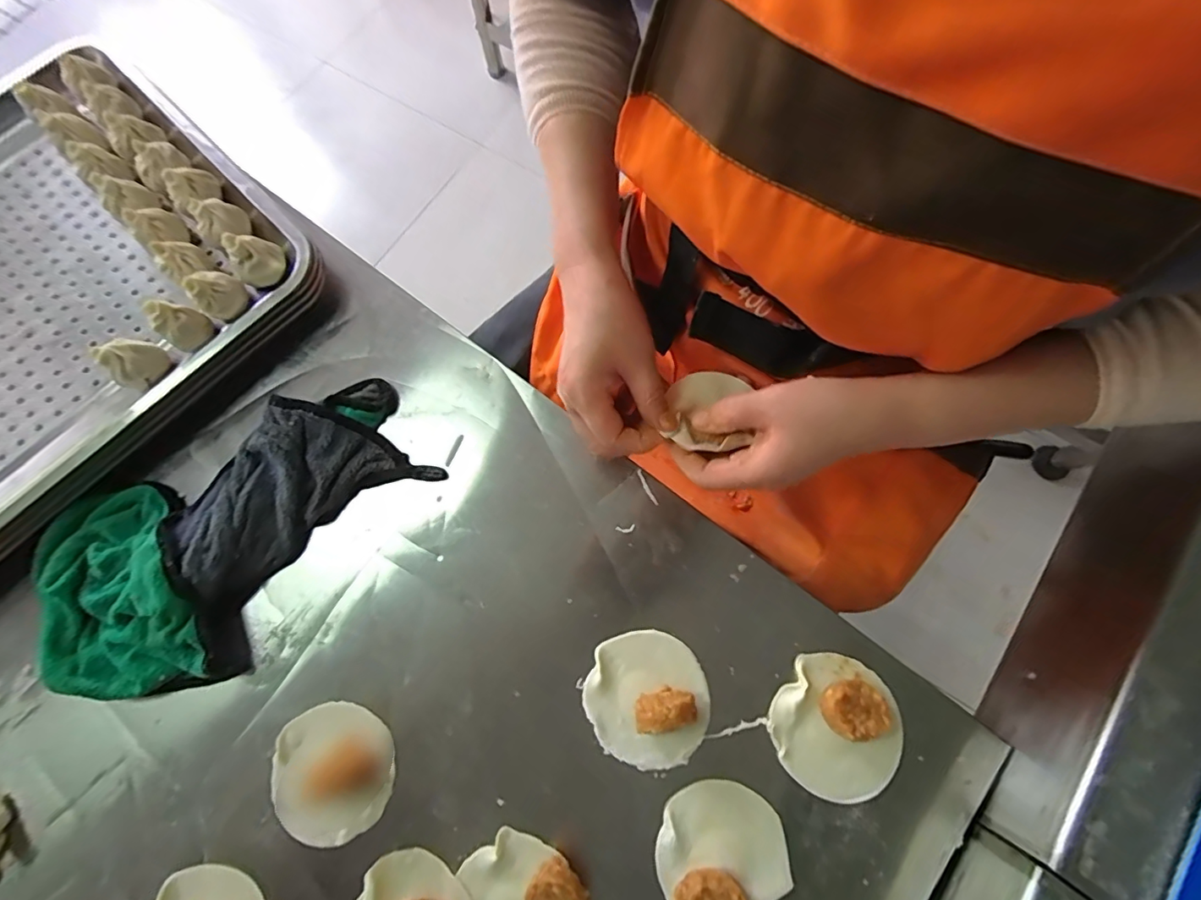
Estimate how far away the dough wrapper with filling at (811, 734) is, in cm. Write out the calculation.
Opposite edges: (834, 652), (834, 803)
Actual size ≈ 9.9 cm
Size in pixels = 803 - 652 = 151 px
Focal length ≈ 510 px
Distance = focal length * actual size / size in pixels = 510 * 9.9 / 151 = 33.4 cm
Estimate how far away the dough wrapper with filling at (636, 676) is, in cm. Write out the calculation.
Opposite edges: (645, 629), (645, 771)
Actual size ≈ 9.5 cm
Size in pixels = 771 - 629 = 142 px
Distance = focal length * actual size / size in pixels = 510 * 9.5 / 142 = 34.1 cm
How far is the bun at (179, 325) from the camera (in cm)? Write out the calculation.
Opposite edges: (148, 300), (206, 343)
Actual size ≈ 5.8 cm
Size in pixels = sqrt((206 - 148)^2 + (343 - 300)^2) = 72 px
Distance = focal length * actual size / size in pixels = 510 * 5.8 / 72 = 41.1 cm
